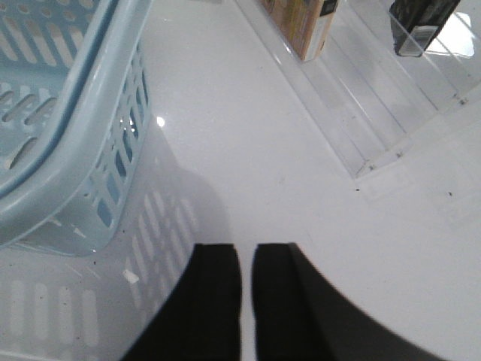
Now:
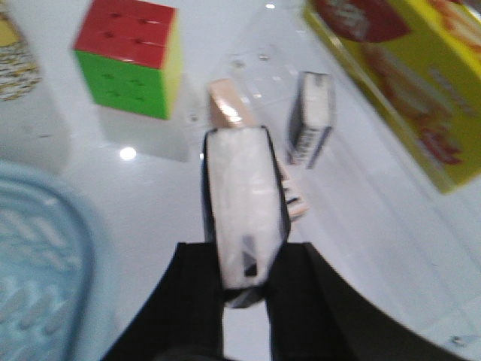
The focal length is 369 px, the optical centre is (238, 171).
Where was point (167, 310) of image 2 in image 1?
on the gripper
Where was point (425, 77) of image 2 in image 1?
out of view
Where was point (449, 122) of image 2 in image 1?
out of view
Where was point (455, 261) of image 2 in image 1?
out of view
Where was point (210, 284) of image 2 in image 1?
on the gripper
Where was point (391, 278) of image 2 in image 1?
[430, 89]
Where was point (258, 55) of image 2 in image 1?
out of view
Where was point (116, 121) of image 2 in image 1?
out of view
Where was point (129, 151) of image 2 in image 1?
out of view
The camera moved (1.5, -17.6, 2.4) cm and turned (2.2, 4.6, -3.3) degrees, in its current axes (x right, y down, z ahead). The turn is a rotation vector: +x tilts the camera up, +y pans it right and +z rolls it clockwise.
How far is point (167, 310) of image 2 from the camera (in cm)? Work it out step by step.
Match in image 1: it moves with the camera, so can't triangulate
Depth ~ 8.1 cm
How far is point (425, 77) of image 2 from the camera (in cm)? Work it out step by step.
Match in image 1: out of view, so can't triangulate
Depth ~ 24.7 cm
